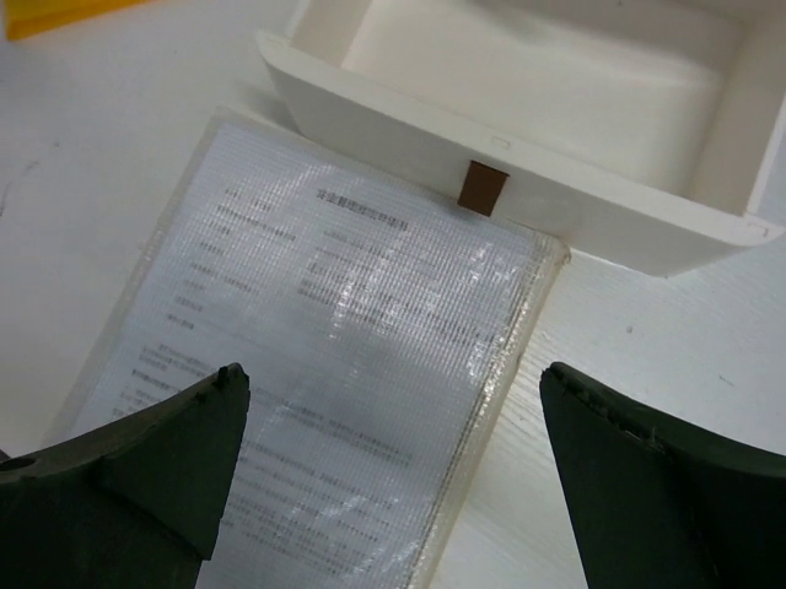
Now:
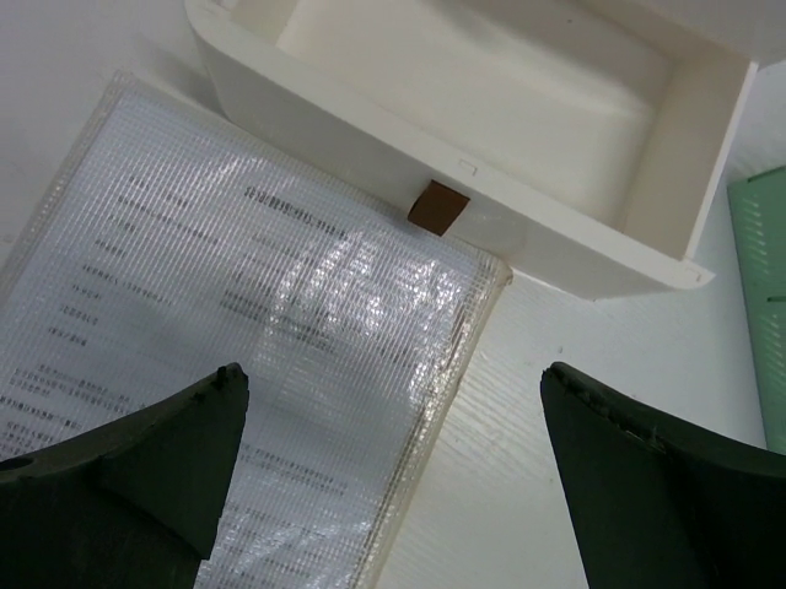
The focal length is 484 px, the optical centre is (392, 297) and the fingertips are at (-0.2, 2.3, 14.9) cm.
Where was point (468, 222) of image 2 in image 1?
[516, 202]
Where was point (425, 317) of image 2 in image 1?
[482, 297]
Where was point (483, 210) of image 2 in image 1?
[527, 187]
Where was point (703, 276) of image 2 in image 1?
[770, 231]
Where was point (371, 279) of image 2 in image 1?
[430, 263]
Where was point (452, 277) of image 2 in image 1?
[507, 258]
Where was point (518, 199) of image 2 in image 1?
[553, 168]
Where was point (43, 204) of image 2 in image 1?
[163, 216]
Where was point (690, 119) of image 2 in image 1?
[759, 76]
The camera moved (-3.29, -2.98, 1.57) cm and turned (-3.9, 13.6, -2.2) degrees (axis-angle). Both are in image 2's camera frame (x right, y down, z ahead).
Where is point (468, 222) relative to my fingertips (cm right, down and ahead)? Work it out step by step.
Match in image 1: (516, 202)
Lens distortion: small
Without the rotation = (516, 202) rotated by (3.9, -13.6, 2.2) degrees = (404, 173)
Parallax in x = 404 - 468 = -64 px
Pixels from centre = 404 - 392 = 12 px
Depth = (focal length * move right - pixels from centre * move ahead) / parallax = (484 * (-3.29) - 12 * 1.57) / (-64) = (-1592.36 - 18.84) / (-64) = -1611.2 / (-64) = 25.2 cm
Right of the camera = (x - centre x) * depth / focal length = (468 - 392) * 25.2 / 484 = 4.0 cm
Down from the camera = (y - centre y) * depth / focal length = (222 - 297) * 25.2 / 484 = -3.9 cm
Offset = (right, down, depth) - fingertips = (4.0, -3.9, 25.2) - (-0.2, 2.3, 14.9) = (4.2, -6.2, 10.3) cm
Between the fingers? no
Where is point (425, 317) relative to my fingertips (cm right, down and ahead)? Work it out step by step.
Match in image 1: (482, 297)
Lens distortion: small
Without the rotation = (482, 297) rotated by (3.9, -13.6, 2.2) degrees = (367, 265)
Parallax in x = 367 - 425 = -58 px
Pixels from centre = 367 - 392 = -25 px
Depth = (focal length * move right - pixels from centre * move ahead) / parallax = (484 * (-3.29) - (-25) * 1.57) / (-58) = (-1592.36 - (-39.25)) / (-58) = -1553.11 / (-58) = 26.8 cm
Right of the camera = (x - centre x) * depth / focal length = (425 - 392) * 26.8 / 484 = 1.8 cm
Down from the camera = (y - centre y) * depth / focal length = (317 - 297) * 26.8 / 484 = 1.1 cm
Offset = (right, down, depth) - fingertips = (1.8, 1.1, 26.8) - (-0.2, 2.3, 14.9) = (2.0, -1.2, 11.9) cm
Between the fingers? no
